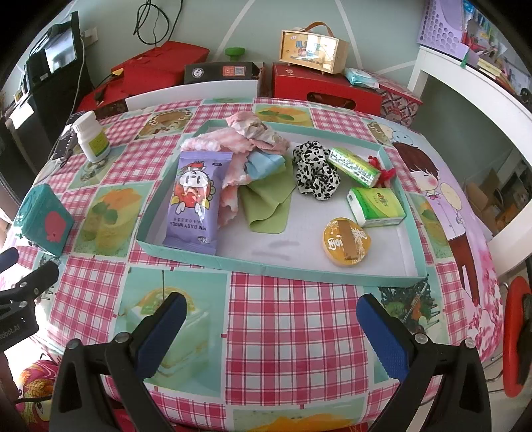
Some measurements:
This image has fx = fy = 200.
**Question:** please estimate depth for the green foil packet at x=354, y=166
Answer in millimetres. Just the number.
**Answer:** 213

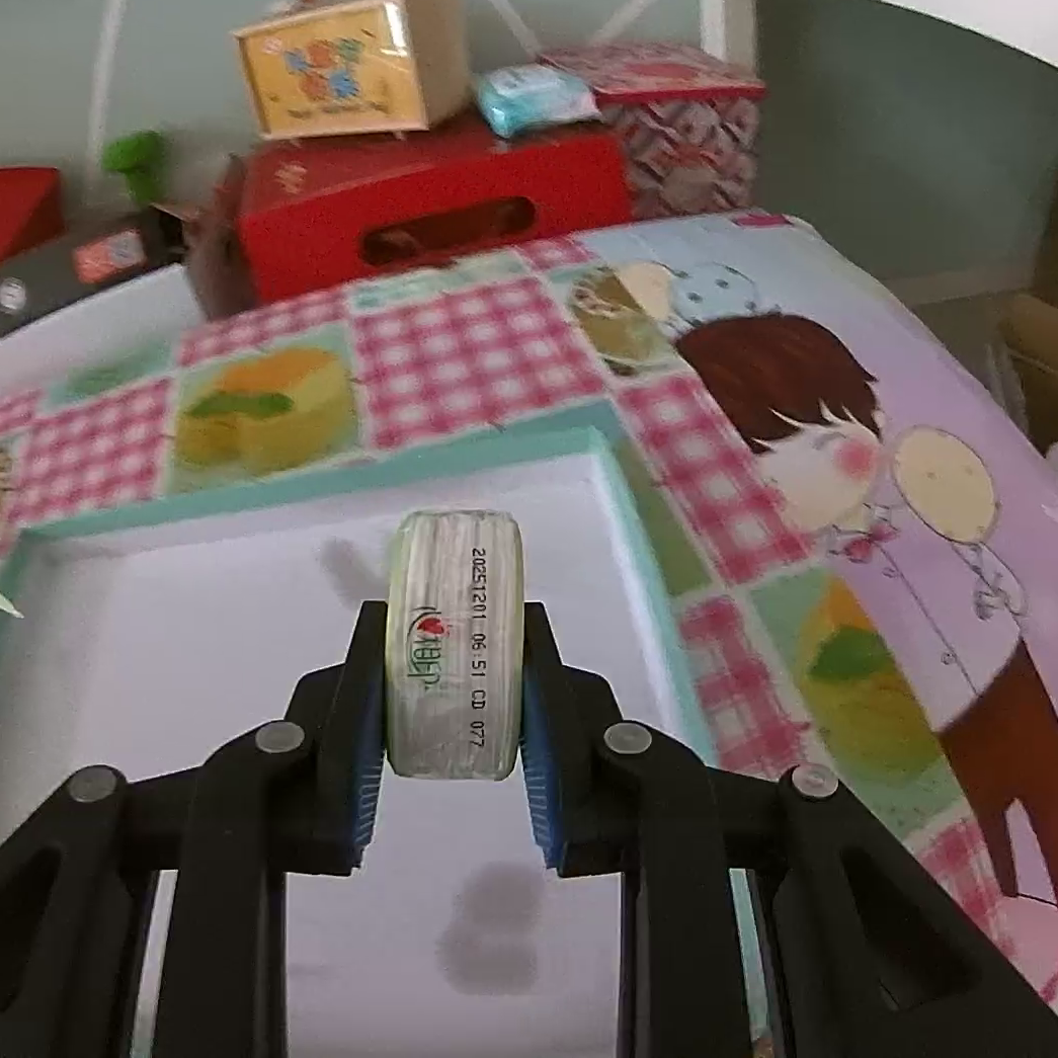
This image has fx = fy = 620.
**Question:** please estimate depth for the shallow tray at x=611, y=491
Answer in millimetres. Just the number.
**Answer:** 243

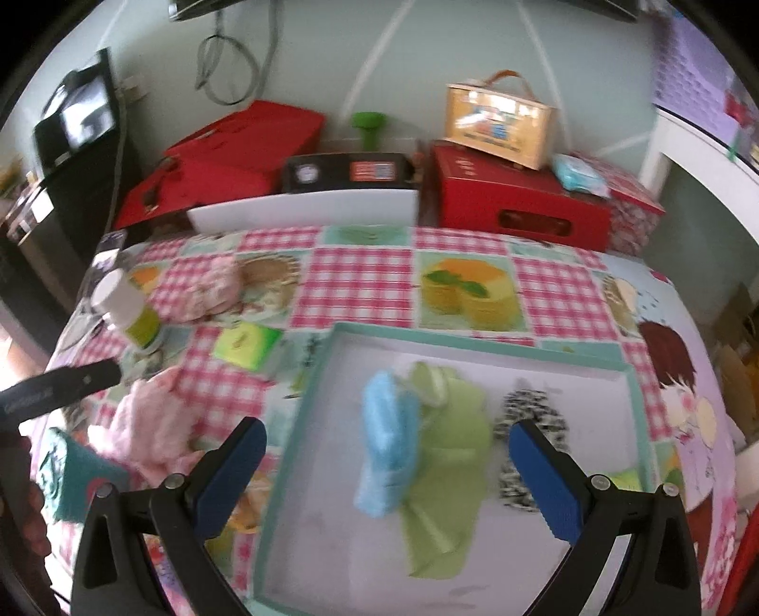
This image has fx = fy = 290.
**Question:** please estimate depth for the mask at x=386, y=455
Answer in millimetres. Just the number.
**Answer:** 146

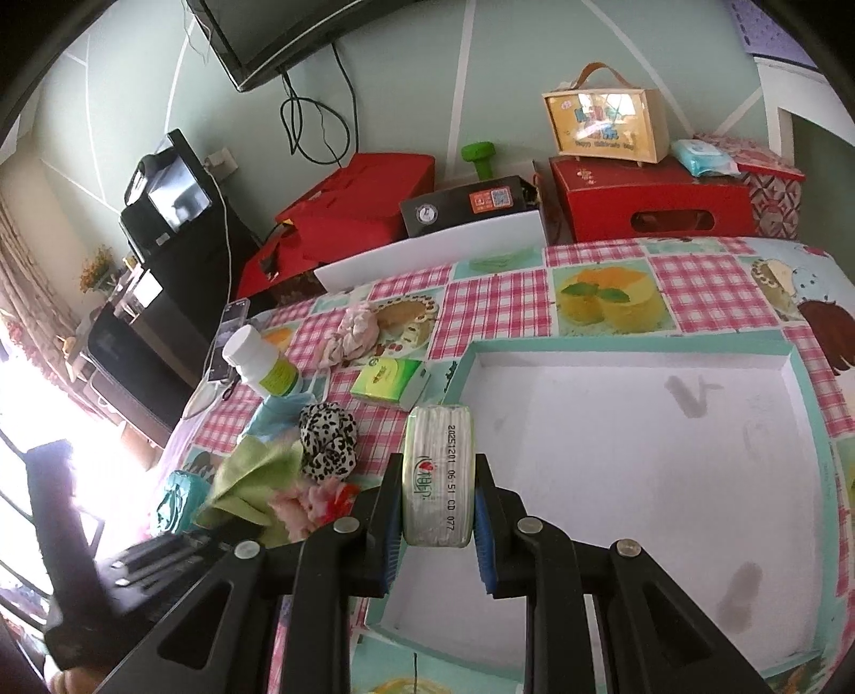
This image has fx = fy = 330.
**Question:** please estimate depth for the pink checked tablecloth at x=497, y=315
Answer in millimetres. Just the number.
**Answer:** 329

